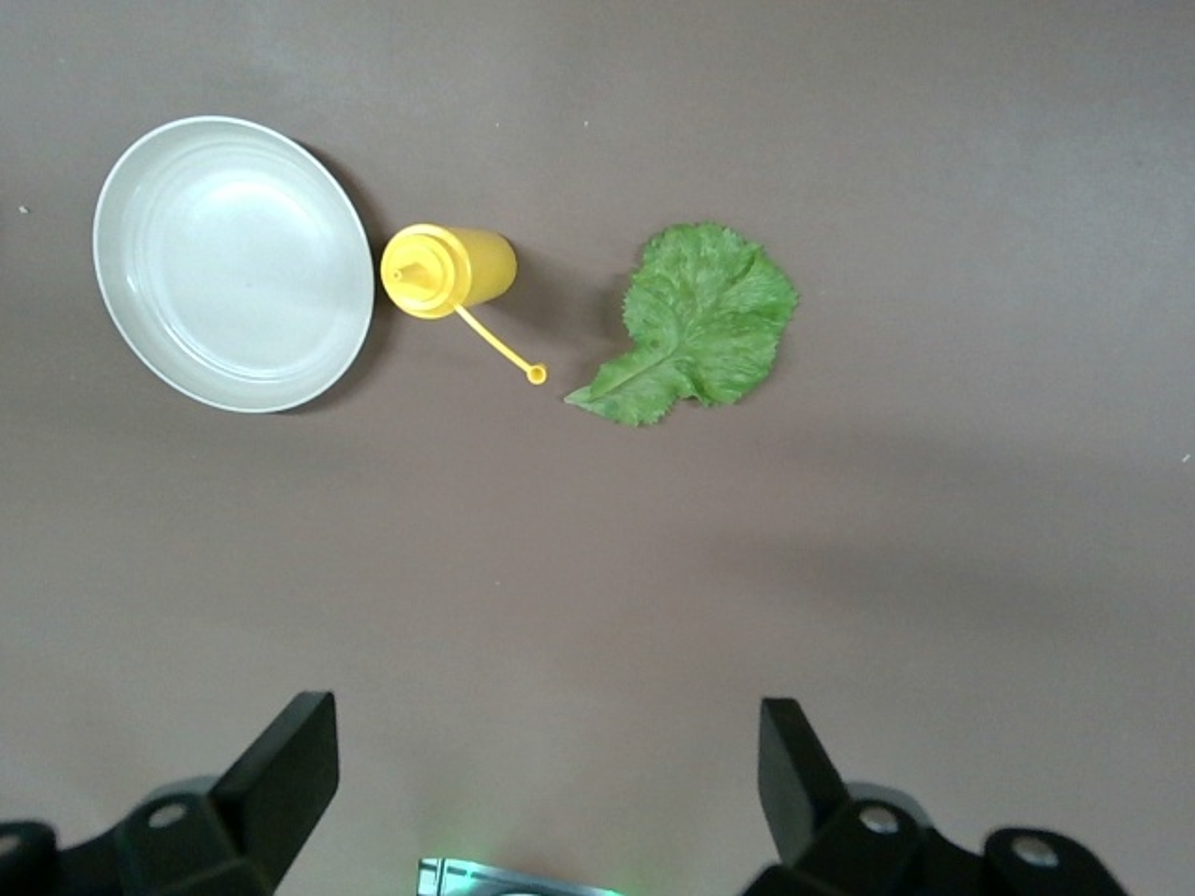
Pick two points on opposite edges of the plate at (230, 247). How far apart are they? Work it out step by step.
Actual size ≈ 19.9 cm
Opposite edges: (233, 118), (233, 409)
Size in pixels = 409 - 118 = 291 px
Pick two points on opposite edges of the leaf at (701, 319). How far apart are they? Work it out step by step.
Actual size ≈ 14.2 cm
Opposite edges: (647, 422), (744, 239)
Size in pixels = sqrt((744 - 647)^2 + (422 - 239)^2) = 207 px
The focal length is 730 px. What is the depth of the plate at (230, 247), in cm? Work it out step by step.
Distance from the camera = focal length * actual size / size in pixels = 730 * 19.9 / 291 = 49.9 cm
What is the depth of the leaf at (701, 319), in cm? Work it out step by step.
Distance from the camera = focal length * actual size / size in pixels = 730 * 14.2 / 207 = 50.1 cm
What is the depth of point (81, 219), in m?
0.517
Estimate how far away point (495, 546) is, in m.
0.569
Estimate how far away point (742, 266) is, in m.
0.489
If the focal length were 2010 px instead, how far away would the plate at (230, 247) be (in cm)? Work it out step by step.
Distance from the camera = focal length * actual size / size in pixels = 2010 * 19.9 / 291 = 137.5 cm
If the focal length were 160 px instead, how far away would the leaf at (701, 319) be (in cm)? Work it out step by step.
Distance from the camera = focal length * actual size / size in pixels = 160 * 14.2 / 207 = 11.0 cm
